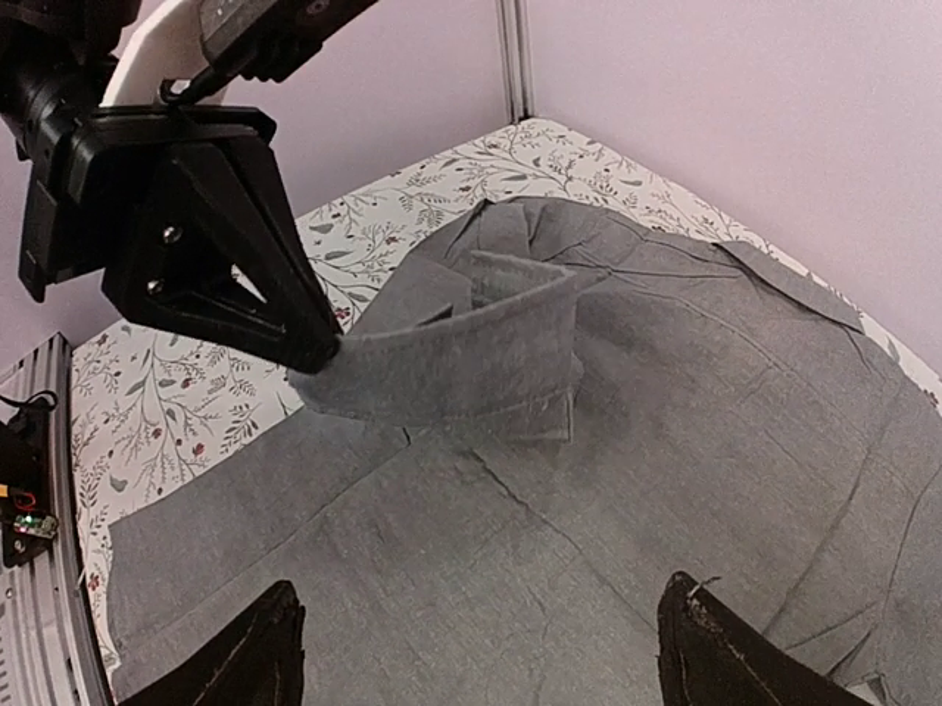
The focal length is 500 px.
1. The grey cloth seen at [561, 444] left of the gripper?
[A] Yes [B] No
B
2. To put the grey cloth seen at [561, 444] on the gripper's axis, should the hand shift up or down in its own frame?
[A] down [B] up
A
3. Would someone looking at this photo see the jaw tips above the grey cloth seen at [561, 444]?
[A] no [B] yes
A
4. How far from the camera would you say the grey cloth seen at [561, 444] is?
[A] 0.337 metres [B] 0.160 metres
A
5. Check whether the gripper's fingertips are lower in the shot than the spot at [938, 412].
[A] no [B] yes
B
